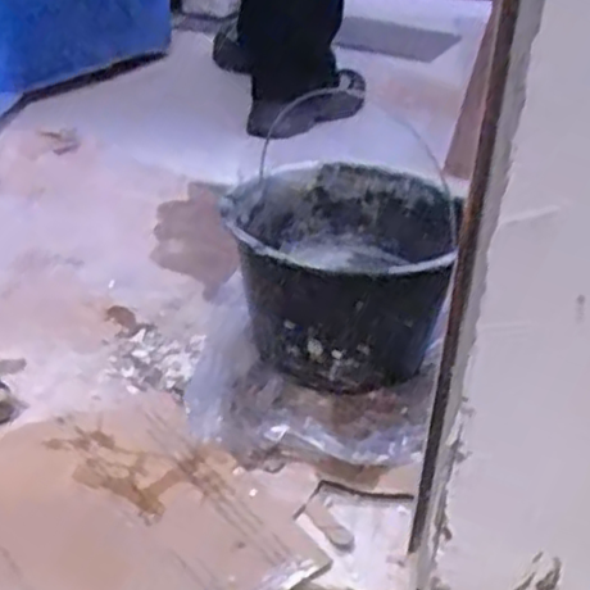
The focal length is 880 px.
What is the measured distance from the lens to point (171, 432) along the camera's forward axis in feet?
2.749

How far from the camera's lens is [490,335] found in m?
0.582

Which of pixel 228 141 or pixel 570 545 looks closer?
pixel 570 545

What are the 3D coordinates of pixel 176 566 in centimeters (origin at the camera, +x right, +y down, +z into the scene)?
(-9.8, 22.3, 70.7)

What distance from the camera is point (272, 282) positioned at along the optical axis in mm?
915

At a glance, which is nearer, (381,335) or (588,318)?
(588,318)

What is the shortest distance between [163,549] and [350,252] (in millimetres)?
466

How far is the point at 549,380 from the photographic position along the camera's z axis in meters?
0.596

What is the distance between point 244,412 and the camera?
851mm

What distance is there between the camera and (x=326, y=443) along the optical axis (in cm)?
83.5

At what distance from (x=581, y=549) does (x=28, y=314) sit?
2.312 ft

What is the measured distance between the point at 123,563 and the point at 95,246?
657mm

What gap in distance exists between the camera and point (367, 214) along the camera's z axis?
1.043 m

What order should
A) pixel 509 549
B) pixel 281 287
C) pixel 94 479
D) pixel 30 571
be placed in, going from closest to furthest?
pixel 509 549 < pixel 30 571 < pixel 94 479 < pixel 281 287

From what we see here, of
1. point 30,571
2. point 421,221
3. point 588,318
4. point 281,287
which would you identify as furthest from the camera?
point 421,221

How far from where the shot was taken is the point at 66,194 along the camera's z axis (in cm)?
144.2

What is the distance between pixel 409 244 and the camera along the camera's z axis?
101.6cm

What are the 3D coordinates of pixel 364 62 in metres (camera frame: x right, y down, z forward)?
(0.173, -0.574, 2.230)

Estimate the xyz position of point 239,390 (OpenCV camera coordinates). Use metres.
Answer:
(-0.057, 0.098, 0.891)

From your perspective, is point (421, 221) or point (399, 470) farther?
point (421, 221)

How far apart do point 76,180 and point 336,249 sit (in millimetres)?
603

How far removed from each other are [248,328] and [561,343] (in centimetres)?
47.7

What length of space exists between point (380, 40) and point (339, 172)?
1.247m
